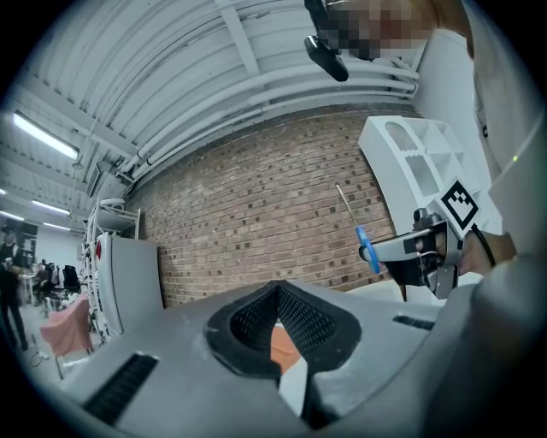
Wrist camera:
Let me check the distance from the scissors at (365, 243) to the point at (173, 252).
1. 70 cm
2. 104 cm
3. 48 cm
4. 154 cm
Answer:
4
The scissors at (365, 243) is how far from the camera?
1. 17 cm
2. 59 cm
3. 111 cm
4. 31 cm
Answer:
1
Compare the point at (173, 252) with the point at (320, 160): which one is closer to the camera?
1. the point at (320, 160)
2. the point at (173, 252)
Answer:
1
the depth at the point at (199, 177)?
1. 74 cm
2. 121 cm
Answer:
2
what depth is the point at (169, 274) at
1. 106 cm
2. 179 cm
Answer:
1
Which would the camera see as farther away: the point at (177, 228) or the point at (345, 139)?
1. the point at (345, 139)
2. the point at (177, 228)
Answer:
2
